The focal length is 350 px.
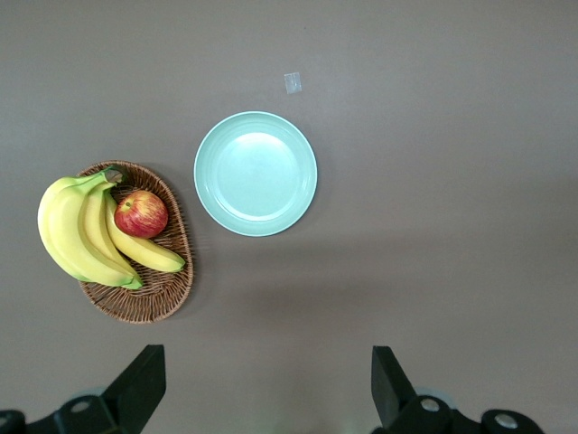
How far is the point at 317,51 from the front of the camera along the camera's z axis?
54.7 centimetres

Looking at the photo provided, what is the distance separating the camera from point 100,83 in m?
0.57

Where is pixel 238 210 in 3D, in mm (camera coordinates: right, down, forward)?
(-88, -18, 586)

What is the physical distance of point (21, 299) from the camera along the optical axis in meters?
0.64

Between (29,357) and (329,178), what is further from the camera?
(29,357)

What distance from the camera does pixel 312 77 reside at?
554mm

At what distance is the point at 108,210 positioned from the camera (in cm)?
55.4

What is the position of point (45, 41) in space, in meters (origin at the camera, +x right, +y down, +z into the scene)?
(-0.400, -0.292, 0.565)

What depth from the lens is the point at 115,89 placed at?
0.57 m

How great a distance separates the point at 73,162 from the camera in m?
0.59

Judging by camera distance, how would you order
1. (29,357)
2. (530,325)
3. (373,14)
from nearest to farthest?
(373,14) → (530,325) → (29,357)

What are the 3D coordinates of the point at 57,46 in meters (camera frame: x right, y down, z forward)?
(-0.382, -0.284, 0.565)

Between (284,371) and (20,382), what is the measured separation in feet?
1.68

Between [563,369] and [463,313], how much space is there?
205mm

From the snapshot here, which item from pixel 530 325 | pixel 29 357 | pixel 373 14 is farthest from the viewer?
pixel 29 357

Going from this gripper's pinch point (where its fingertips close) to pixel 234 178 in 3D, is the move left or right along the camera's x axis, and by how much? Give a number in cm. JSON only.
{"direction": "left", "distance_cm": 8.5}

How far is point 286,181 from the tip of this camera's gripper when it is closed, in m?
0.43

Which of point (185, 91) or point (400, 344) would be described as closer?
point (185, 91)

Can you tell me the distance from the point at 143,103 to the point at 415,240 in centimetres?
50.7

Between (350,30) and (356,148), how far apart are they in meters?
0.18

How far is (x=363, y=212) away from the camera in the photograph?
584 millimetres

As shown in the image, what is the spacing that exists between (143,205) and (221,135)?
16.5 cm

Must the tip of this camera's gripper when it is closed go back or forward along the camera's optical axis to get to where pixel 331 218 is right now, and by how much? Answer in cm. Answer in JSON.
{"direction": "forward", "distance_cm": 42.4}

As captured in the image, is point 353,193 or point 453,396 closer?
point 353,193

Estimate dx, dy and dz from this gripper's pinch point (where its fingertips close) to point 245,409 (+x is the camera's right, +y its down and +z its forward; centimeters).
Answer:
(-7.8, 29.2, 49.1)

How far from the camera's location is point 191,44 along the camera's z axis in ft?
1.82

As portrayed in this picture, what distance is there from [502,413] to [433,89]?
0.54 metres
